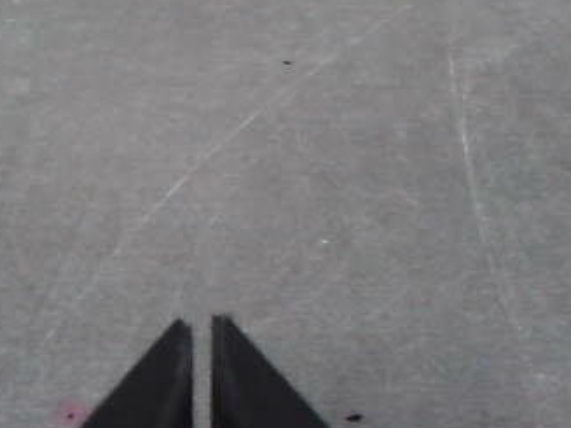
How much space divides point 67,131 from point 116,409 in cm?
30.6

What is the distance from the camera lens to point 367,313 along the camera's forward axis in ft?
0.977

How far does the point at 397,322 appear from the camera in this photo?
0.970 ft

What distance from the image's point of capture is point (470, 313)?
0.303 m

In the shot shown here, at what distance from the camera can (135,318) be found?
0.936 ft

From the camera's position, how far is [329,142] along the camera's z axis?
1.274 ft

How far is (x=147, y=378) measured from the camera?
10.1cm

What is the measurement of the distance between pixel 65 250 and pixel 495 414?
0.167 m

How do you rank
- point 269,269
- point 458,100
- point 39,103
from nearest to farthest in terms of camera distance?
point 269,269
point 39,103
point 458,100

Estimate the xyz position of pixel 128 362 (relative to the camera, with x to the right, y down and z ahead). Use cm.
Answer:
(-5.4, 5.1, 26.9)

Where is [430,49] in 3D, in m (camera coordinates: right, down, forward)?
(0.086, -0.098, 0.475)

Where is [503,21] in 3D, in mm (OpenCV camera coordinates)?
(138, -122, 512)

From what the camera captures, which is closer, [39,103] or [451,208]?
[451,208]

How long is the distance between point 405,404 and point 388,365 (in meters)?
0.016

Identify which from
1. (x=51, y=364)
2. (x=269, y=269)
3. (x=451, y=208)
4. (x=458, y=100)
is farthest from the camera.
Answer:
(x=458, y=100)

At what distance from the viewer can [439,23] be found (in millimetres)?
506

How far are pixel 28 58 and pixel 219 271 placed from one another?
208 millimetres

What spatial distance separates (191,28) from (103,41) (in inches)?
2.19

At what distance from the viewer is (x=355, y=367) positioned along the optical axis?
0.910 ft

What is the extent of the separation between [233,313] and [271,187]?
0.080 m

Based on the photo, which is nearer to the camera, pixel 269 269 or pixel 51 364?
pixel 51 364

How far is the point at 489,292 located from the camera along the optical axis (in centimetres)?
31.3

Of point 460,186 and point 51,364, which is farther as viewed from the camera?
point 460,186
